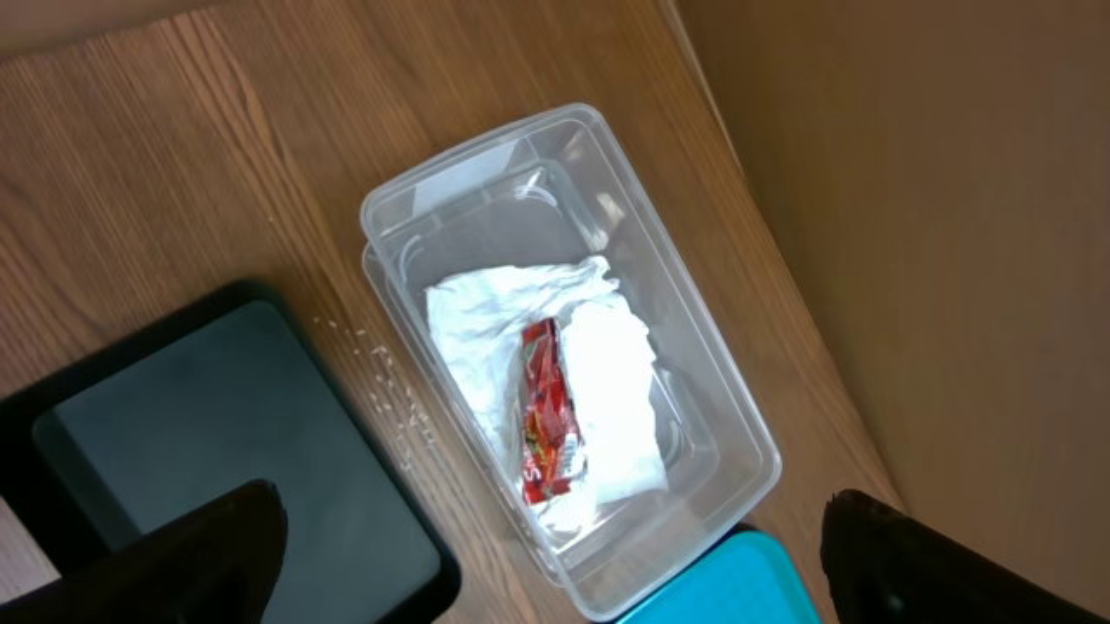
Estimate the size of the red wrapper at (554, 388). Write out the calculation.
Actual size ≈ 13.0 cm
Edge pixels: (554, 319), (554, 496)
Size in pixels = 496 - 319 = 177 px
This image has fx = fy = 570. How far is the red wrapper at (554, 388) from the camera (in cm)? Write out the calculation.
Depth = focal length · actual size / size in pixels = 570 · 13.0 / 177 = 41.9 cm
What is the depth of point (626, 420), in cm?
46.9
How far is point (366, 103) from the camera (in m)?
0.45
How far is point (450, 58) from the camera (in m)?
0.47
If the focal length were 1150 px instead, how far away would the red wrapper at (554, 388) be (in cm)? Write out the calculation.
Depth = focal length · actual size / size in pixels = 1150 · 13.0 / 177 = 84.5 cm
